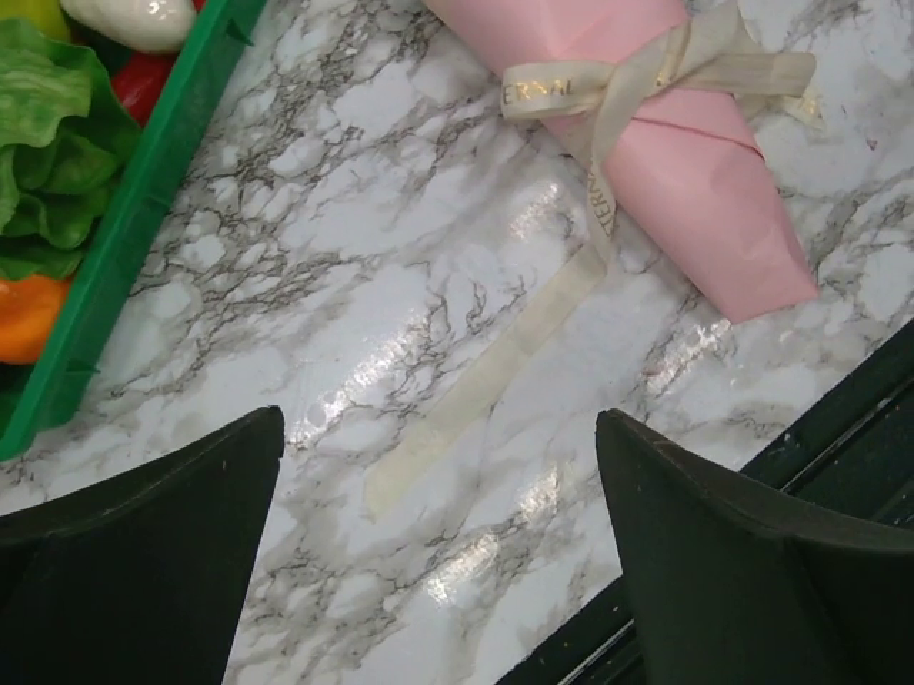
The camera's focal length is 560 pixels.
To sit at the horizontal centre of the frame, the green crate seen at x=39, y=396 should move right.
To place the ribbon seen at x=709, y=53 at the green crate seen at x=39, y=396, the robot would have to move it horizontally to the left in the image.
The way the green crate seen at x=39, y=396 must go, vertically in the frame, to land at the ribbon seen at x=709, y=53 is up.
